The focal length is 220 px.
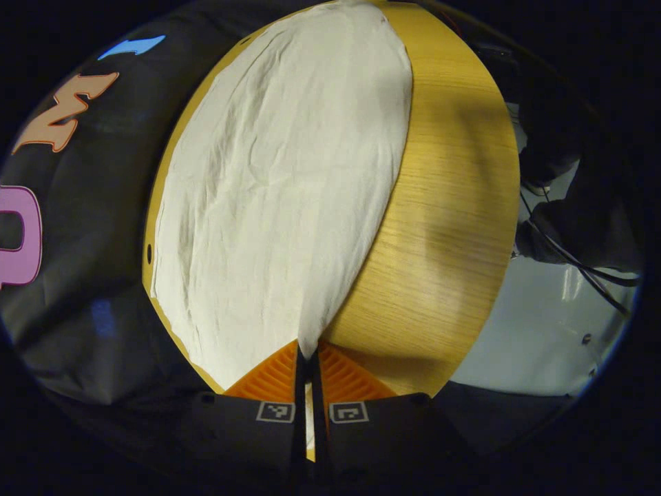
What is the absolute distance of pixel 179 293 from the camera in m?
0.264

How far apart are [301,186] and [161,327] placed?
0.659 meters

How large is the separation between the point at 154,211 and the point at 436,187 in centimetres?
56.7

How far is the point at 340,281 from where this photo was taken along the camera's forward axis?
12.5 centimetres

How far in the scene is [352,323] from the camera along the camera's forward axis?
4.85 inches

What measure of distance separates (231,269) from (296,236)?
0.086 m

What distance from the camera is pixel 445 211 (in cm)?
9.6

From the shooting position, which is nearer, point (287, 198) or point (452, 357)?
point (452, 357)

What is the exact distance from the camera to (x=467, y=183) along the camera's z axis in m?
0.089

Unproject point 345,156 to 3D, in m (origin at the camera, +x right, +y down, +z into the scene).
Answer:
(0.010, -0.063, 0.123)

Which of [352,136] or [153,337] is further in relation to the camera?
[153,337]

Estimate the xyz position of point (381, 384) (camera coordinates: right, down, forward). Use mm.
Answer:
(25, 70, 81)

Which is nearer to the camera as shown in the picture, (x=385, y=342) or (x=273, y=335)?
(x=385, y=342)

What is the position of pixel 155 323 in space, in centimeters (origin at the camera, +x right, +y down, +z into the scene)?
(-51.1, 25.2, 46.0)

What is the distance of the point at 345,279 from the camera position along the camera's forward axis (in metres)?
0.124

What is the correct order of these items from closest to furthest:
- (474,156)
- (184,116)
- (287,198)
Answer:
1. (474,156)
2. (287,198)
3. (184,116)

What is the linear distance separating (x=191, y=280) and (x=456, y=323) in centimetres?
28.0

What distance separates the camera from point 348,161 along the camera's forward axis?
12.2 cm

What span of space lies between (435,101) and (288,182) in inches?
4.70

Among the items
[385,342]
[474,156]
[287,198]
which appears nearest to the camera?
[474,156]

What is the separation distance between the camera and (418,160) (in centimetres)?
10.2

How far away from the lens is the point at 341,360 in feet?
0.349

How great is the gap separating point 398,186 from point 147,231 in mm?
627
